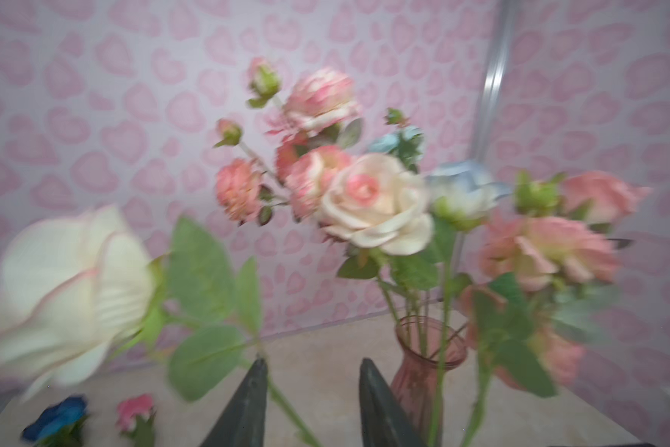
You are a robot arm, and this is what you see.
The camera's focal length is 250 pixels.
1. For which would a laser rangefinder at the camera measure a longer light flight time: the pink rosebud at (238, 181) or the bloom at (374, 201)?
the pink rosebud
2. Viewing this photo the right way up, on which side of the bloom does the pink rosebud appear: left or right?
left
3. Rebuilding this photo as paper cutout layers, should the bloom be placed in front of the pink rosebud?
yes
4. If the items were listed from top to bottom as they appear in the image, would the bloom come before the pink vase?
yes
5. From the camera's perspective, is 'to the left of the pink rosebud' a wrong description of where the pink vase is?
yes
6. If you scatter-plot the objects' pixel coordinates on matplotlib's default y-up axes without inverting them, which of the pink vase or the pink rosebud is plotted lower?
the pink rosebud
